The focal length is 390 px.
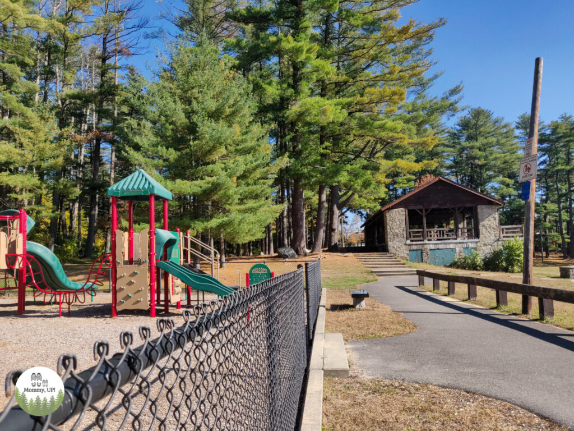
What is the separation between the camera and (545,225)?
5103 centimetres

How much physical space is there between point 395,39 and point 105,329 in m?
24.8

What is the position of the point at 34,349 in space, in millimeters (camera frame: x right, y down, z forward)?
(-4362, 2319, 6789)

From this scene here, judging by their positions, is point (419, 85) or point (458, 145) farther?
point (458, 145)

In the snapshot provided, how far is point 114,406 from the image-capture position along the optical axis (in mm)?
4645

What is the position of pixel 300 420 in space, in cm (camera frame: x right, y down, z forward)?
(13, 210, 403)

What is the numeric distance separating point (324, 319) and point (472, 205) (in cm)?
2738

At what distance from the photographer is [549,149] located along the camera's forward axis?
54344 millimetres

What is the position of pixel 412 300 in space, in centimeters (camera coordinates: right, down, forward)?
(387, 261, 1209)

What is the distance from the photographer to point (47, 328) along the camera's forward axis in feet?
29.0

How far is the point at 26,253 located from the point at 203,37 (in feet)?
53.5

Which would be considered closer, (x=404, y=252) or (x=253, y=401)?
(x=253, y=401)

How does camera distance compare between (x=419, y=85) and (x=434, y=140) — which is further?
(x=419, y=85)

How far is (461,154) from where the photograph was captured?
55.8 metres

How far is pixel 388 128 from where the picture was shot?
2519 cm

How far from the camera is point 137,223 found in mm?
21047

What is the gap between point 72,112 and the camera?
3816cm

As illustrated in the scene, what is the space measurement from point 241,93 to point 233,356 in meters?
22.8

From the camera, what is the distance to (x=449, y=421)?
384 centimetres

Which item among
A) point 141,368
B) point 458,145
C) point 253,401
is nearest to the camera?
point 141,368

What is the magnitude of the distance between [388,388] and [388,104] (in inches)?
1009

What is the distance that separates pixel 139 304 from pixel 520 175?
10.0 meters

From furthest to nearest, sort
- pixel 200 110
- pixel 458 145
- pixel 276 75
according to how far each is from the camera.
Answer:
pixel 458 145
pixel 276 75
pixel 200 110
